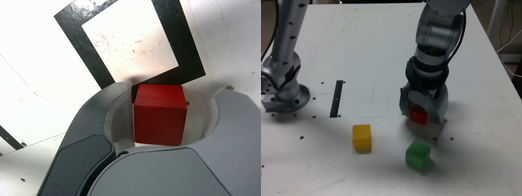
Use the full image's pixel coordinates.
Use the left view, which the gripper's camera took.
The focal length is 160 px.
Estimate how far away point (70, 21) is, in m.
0.14
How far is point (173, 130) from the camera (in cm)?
12.4
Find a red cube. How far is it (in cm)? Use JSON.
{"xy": [159, 116], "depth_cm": 12.1}
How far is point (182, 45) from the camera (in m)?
0.13
